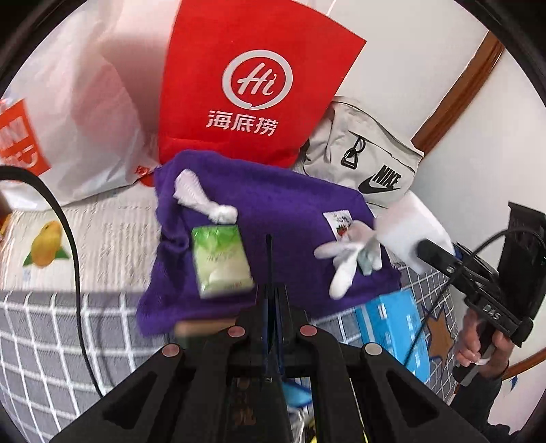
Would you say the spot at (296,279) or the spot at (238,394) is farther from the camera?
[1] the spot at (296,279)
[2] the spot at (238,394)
[1] the spot at (296,279)
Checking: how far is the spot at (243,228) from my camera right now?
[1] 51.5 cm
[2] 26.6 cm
[2] 26.6 cm
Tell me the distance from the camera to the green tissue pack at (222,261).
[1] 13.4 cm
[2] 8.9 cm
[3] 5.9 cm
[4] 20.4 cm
[4] 20.4 cm
